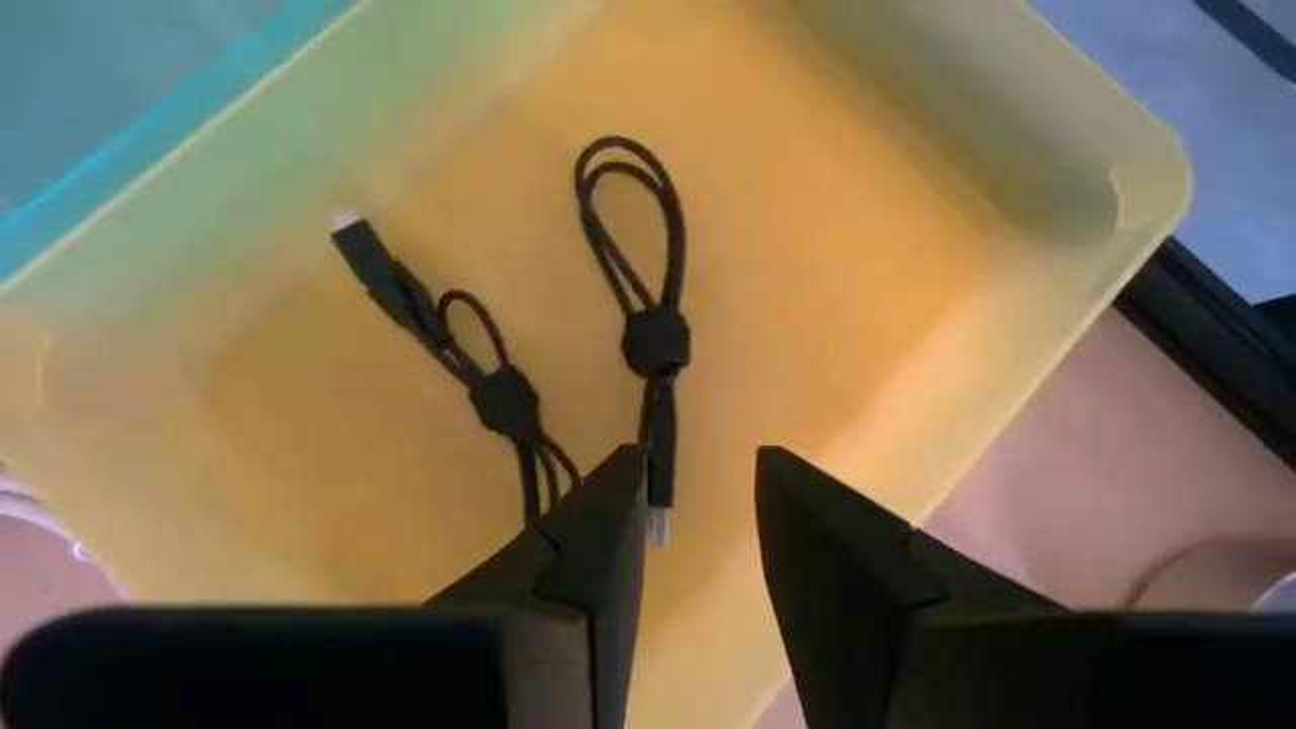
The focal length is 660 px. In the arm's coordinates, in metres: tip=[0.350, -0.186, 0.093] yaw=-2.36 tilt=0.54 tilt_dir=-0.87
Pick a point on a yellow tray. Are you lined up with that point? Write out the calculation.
Yellow tray: pixel (934, 183)
Going straight down, the gripper lands at: (662, 474)
Error right in the picture ≈ 0.099 m
Error up in the picture ≈ 0.104 m
Picture right, in the arm's axes = (cos(yaw), sin(yaw)) = (cos(-2.36), sin(-2.36)) = (-0.710, -0.704)
Picture up, in the arm's axes = (-sin(yaw), cos(yaw)) = (0.704, -0.710)
Move = error right * picture right + error up * picture up = 0.099 * (-0.710, -0.704) + 0.104 * (0.704, -0.710) = (0.003, -0.144) m
New position = tip + move = (0.350, -0.186) + (0.003, -0.144) = (0.353, -0.330) m
Distance to move = sqrt(0.003^2 + (-0.144)^2) = 0.144 m
Lined up (within 0.02 m)? 0.144 >= 0.02, so no
